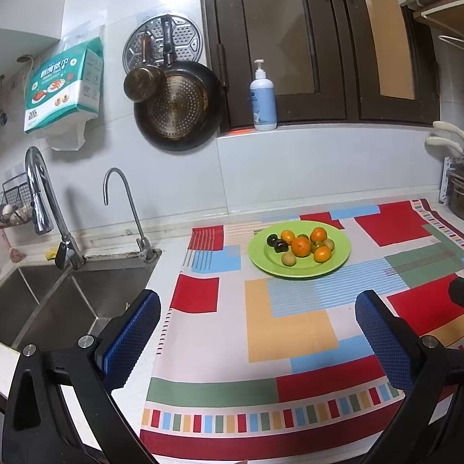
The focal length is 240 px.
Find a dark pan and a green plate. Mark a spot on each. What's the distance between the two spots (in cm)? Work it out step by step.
Dark pan: pixel (182, 116), depth ≈ 47.5 cm
Green plate: pixel (263, 255), depth ≈ 48.8 cm
Difference across the image ≈ 35.7 cm
Depth difference = 48.8 - 47.5 = 1.3 cm
Straight-line distance = √(difference across the image² + depth difference²) = √(35.7² + 1.3²) = 35.7 cm
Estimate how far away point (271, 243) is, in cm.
52.1
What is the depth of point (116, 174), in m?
0.56
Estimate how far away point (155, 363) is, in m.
0.27
